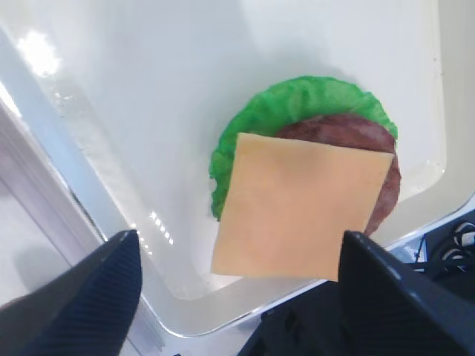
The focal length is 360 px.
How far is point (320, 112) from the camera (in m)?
0.203
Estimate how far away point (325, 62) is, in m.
0.218
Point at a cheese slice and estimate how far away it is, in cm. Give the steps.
Pixel: (297, 193)
Edge pixels: (226, 202), (367, 223)
Apparent span = √((367 − 226)² + (223 − 202)²) = 143 px
Actual span ≈ 7.7 cm
Distance from the camera = focal length × actual span / apparent span = 360 × 7.7 / 143 = 19.4 cm
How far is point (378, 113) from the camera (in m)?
0.214
